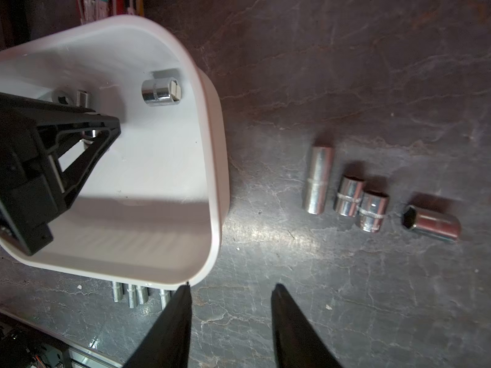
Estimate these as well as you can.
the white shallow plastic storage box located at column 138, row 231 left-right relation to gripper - left
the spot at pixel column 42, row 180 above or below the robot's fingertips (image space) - above
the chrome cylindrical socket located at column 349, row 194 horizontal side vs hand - right
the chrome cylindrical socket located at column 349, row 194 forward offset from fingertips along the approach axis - 6.6 cm
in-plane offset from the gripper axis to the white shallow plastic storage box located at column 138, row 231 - left 9.6 cm, then down 5.4 cm
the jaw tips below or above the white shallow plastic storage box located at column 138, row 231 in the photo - below
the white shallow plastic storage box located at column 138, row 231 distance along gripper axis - 11.0 cm
